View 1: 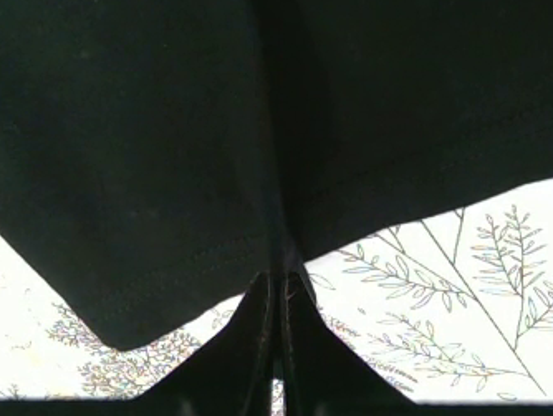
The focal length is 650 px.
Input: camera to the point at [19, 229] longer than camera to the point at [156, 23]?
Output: Yes
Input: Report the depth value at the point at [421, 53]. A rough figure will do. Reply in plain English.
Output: Maybe 0.14 meters.
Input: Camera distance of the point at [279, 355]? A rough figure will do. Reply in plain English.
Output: It's 0.10 meters away.
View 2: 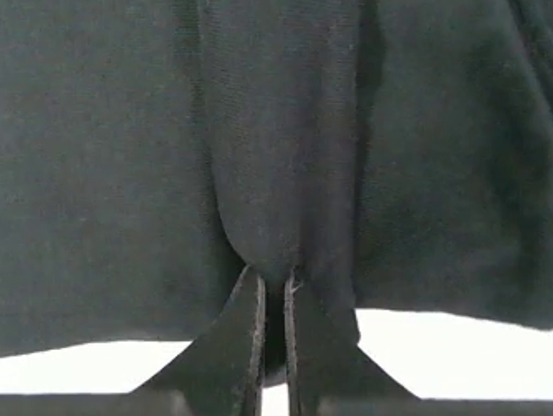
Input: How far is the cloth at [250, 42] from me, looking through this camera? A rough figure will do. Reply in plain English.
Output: 0.13 meters, roughly.
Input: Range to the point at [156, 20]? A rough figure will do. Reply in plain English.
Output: 0.14 meters or so.
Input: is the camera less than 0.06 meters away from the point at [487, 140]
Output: No
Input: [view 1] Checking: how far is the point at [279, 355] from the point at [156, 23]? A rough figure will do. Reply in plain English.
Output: About 0.08 meters.
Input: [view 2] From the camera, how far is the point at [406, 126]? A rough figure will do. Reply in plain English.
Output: 0.14 meters.
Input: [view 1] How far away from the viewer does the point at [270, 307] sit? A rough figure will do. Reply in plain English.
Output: Its depth is about 0.12 meters.
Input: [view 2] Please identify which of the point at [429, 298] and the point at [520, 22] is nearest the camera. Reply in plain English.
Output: Pretty sure it's the point at [520, 22].
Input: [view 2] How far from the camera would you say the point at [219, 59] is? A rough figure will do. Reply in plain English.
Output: Roughly 0.13 meters from the viewpoint.
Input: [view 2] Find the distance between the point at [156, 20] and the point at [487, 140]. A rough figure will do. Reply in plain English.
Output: The distance is about 0.08 meters.
